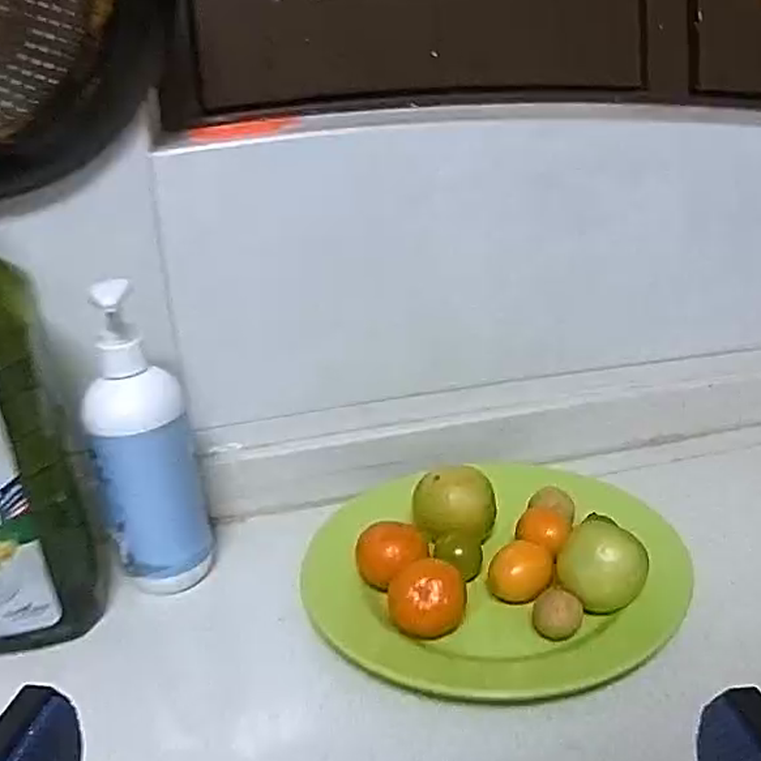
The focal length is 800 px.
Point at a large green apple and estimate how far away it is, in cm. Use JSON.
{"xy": [602, 563], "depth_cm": 40.8}
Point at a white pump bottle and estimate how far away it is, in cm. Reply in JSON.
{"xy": [145, 461], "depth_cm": 42.8}
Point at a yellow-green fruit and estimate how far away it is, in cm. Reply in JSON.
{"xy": [454, 501], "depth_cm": 47.0}
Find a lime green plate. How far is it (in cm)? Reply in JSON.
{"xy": [640, 635], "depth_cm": 39.4}
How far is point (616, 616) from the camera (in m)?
0.418
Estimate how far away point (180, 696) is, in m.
0.397
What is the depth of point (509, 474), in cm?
54.1
